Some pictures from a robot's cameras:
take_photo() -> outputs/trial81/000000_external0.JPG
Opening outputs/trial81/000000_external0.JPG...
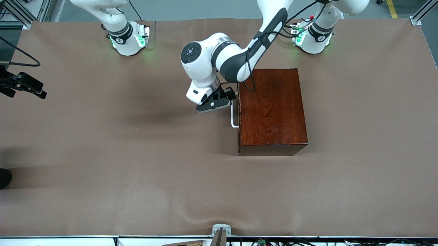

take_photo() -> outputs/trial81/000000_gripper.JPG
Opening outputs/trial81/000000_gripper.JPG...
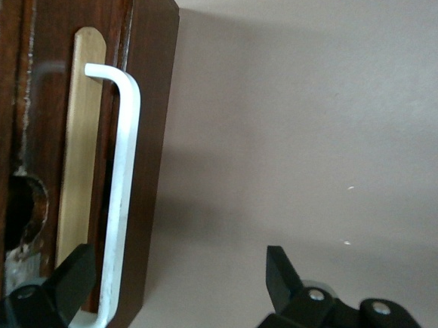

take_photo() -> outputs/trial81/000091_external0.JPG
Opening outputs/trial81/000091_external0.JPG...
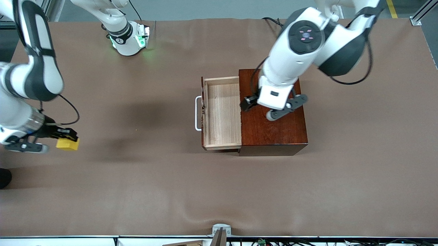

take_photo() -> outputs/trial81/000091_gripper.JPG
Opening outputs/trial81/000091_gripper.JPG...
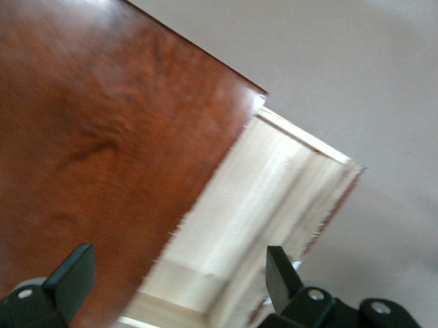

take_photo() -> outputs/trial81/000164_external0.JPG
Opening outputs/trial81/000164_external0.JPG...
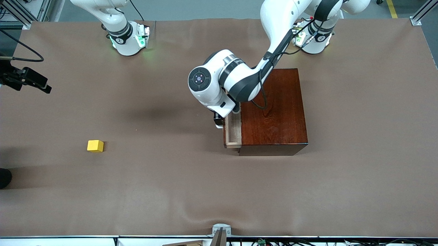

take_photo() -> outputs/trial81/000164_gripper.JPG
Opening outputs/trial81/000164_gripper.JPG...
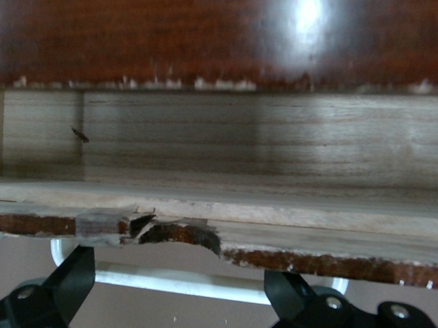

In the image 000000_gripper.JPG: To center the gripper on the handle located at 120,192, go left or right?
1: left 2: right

1

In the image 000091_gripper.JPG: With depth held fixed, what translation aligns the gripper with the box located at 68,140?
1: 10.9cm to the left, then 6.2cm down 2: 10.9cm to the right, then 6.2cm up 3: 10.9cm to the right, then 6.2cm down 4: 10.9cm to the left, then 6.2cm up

4

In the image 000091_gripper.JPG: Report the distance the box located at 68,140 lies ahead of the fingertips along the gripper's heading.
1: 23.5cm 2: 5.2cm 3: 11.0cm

3

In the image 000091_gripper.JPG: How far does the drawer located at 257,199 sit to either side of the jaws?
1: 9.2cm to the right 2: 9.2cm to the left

1

